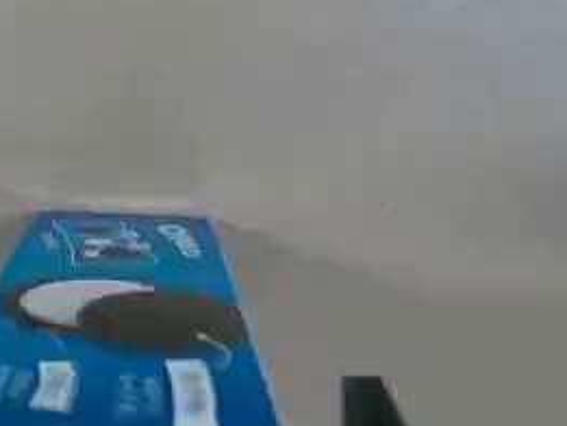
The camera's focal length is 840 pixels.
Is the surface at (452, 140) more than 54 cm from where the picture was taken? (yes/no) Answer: no
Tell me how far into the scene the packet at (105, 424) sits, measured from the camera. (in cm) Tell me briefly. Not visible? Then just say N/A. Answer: Approximately 14.1 cm.
